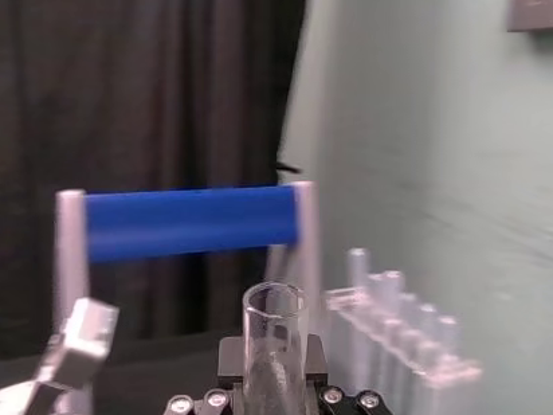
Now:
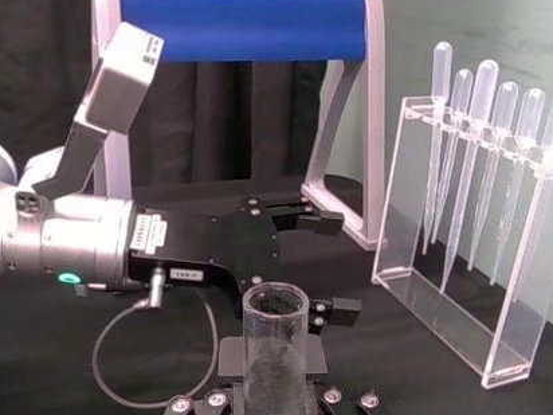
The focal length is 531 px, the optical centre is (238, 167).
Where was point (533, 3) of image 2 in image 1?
[451, 166]
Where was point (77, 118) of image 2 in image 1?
[44, 383]
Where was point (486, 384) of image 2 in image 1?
out of view
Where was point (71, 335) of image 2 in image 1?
out of view
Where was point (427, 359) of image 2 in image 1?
out of view
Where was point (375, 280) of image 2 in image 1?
out of view
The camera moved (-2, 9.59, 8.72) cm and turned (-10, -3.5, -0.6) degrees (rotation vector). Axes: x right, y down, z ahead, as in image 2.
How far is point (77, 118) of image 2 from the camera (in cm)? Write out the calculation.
In image 1: (44, 383)
Lens distortion: small
With the camera's turn undone = (44, 383) rotated by (10, 3.5, 0.6) degrees = (87, 276)
Shift in y = 276 − 118 = 158 px
Pixels from centre = 276 − 167 = 109 px
Depth = (focal length × move down − pixels from centre × move ahead) / shift = (531 × 9.59 − 109 × 8.72) / 158 = (5092.29 − 950.48) / 158 = 4141.81 / 158 = 26.2 cm
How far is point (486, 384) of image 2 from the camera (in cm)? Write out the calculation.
In image 1: out of view, so can't triangulate
Depth by eye ≈ 40.9 cm
